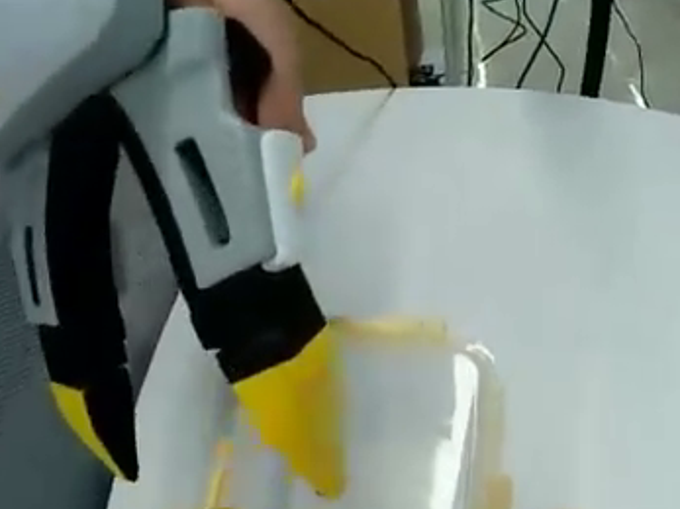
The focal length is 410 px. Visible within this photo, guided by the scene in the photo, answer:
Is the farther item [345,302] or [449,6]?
[449,6]

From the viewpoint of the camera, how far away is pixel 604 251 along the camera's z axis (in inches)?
10.09

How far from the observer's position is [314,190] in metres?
0.357

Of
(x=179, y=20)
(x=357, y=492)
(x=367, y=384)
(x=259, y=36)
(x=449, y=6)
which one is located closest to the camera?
(x=179, y=20)

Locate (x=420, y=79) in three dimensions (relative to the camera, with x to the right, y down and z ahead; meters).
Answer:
(0.384, -0.917, 1.969)

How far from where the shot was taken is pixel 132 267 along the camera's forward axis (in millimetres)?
310

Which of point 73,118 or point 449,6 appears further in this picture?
point 449,6

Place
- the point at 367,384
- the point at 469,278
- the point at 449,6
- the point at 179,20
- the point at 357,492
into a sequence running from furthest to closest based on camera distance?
the point at 449,6, the point at 469,278, the point at 367,384, the point at 357,492, the point at 179,20

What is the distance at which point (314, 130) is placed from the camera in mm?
429

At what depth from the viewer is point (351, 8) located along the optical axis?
1591mm

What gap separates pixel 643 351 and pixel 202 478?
0.286 metres

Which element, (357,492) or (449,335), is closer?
(357,492)

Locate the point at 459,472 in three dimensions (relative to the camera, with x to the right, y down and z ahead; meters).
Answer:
(0.061, 0.113, 0.186)

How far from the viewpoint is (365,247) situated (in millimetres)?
301

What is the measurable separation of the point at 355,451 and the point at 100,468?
0.199 metres

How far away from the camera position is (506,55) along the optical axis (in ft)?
6.907

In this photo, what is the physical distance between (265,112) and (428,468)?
0.184 metres

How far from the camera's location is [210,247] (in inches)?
3.52

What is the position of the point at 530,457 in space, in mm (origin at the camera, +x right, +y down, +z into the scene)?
(100, 105, 182)

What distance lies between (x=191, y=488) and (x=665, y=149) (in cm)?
51.1

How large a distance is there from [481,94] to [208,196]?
41.4cm

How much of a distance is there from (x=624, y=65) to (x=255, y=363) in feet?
9.434

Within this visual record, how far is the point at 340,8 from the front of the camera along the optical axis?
5.253 ft
